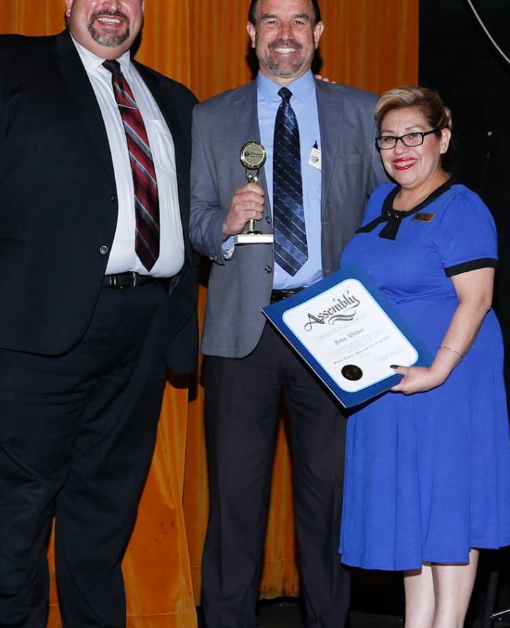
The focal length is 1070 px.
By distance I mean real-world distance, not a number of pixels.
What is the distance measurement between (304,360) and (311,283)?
10.9 inches

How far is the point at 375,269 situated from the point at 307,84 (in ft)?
2.18

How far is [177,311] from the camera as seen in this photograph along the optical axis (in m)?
3.42

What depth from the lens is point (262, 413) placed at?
3.23 meters

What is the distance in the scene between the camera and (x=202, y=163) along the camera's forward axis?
333 cm

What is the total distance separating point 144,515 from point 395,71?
2.44 meters

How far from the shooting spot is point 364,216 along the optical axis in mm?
3296

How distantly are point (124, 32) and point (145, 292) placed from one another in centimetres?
80

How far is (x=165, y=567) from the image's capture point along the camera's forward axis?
3750 mm

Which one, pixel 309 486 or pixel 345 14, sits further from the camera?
pixel 345 14

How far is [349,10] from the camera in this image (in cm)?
486

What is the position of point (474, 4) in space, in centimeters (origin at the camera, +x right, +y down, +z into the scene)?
(97, -137, 477)

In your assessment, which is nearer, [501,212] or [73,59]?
[73,59]

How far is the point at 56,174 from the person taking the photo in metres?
3.15

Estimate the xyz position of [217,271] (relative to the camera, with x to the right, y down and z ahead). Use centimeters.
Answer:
(-12, -13, 328)

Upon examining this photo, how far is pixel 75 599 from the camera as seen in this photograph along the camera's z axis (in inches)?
129

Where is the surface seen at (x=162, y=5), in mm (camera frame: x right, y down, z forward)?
(-337, -1119, 3902)

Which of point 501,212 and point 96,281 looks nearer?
point 96,281

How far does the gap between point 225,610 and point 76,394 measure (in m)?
0.79

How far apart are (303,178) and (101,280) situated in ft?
2.26

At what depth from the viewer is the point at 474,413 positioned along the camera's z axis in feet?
9.98
